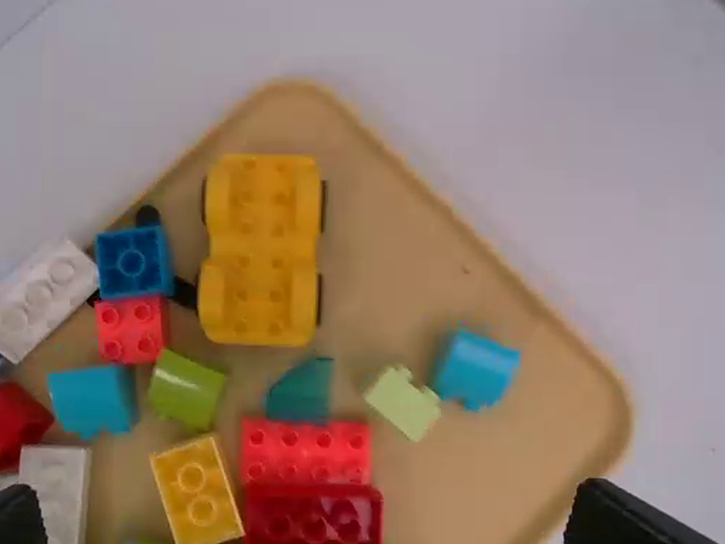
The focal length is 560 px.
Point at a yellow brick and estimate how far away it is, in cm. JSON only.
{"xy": [196, 491], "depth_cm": 26.3}
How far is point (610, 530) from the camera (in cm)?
8.2
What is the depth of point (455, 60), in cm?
32.2
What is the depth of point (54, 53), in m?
0.32
